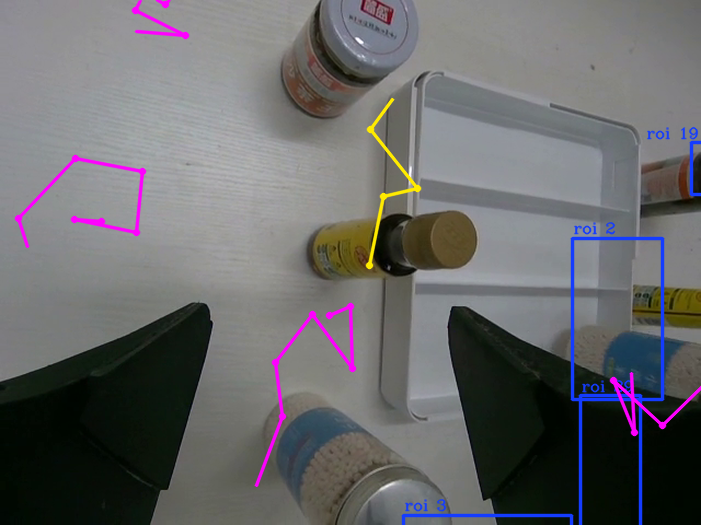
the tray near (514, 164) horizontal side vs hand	right
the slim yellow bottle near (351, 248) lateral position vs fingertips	right 1 centimeter
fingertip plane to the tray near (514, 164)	25 centimeters
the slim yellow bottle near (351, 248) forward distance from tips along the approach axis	9 centimeters
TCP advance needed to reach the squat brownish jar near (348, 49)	17 centimeters
